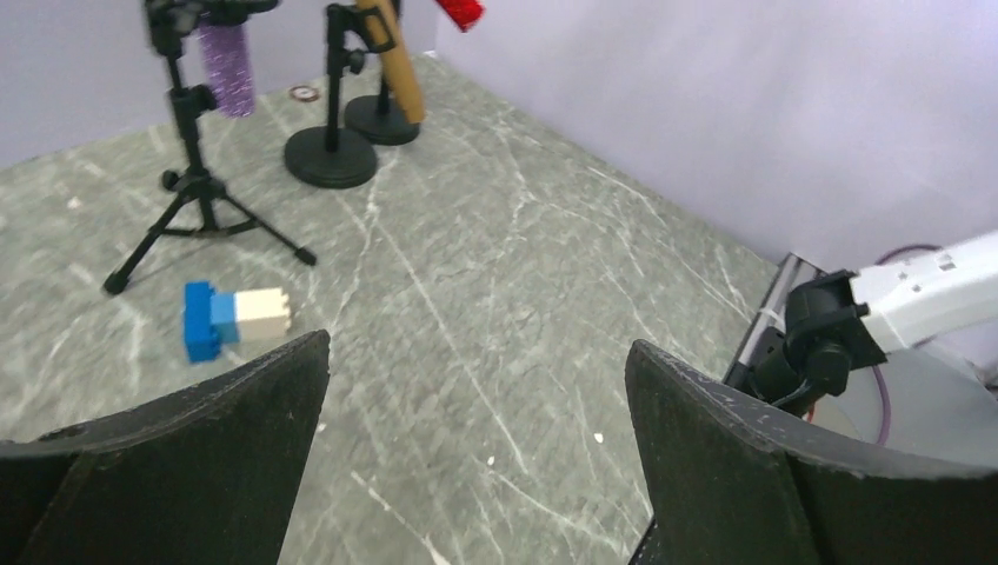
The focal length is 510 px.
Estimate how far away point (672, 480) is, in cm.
10.9
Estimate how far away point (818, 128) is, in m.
0.652
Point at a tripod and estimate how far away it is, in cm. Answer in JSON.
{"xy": [210, 193], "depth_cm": 46.2}
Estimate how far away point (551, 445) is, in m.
0.453
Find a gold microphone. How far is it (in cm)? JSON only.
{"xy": [397, 64], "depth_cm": 54.9}
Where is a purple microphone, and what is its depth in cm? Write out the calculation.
Pixel: (223, 38)
Edges: (208, 71), (248, 65)
Span in the image = sqrt((248 - 208)^2 + (71 - 65)^2) = 40 px
Actual span ≈ 3.5 cm
Distance = focal length * actual span / span in the image = 510 * 3.5 / 40 = 44.6 cm
